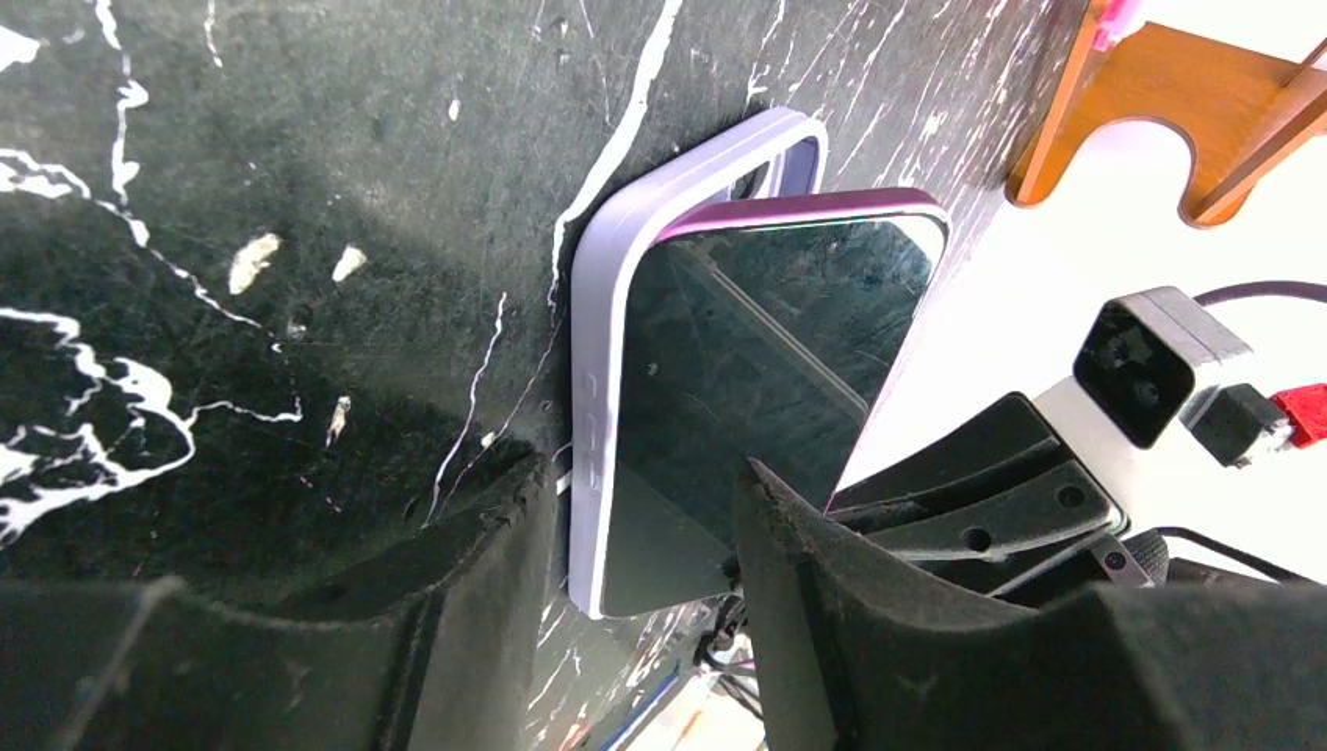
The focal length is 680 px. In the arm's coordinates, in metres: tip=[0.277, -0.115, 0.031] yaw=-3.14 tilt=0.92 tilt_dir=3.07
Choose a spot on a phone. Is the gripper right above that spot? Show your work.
Phone: pixel (781, 282)
Going straight down, the gripper lands at: (625, 452)
Offset right in the picture ≈ 0.033 m
Offset up in the picture ≈ 0.035 m
Picture right, in the arm's axes = (cos(yaw), sin(yaw)) = (cos(-3.14), sin(-3.14)) = (-1.000, -0.002)
Picture up, in the arm's axes = (-sin(yaw), cos(yaw)) = (0.002, -1.000)
Move = offset right · picture right + offset up · picture up = 0.033 · (-1.000, -0.002) + 0.035 · (0.002, -1.000) = (-0.033, -0.035) m
Target = tip + move = (0.277, -0.115) + (-0.033, -0.035) = (0.244, -0.150) m
Distance to move = √((-0.033)² + (-0.035)²) = 0.048 m
Lined up (within 0.02 m)? 0.048 ≥ 0.02, so no
